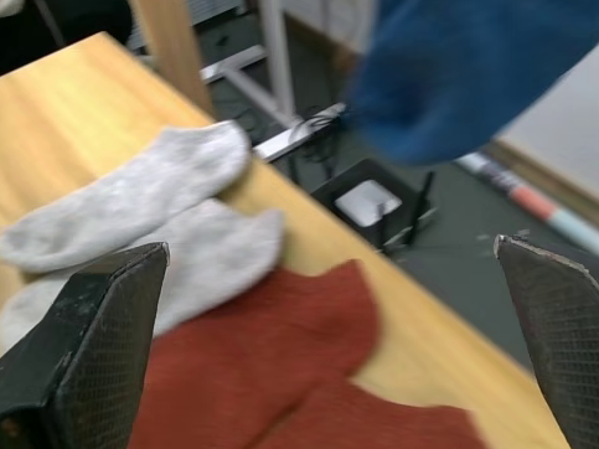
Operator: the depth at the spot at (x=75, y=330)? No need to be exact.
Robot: It's about 7 cm away.
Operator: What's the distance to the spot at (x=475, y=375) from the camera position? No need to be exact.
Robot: It's roughly 28 cm from the lens.
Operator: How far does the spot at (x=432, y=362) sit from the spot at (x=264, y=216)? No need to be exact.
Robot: About 14 cm, straight-line.
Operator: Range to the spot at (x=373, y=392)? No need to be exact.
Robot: Maybe 27 cm.
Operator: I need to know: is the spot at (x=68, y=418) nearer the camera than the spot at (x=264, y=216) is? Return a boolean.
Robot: True
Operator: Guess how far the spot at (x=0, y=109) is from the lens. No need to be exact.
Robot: I'd say 50 cm.
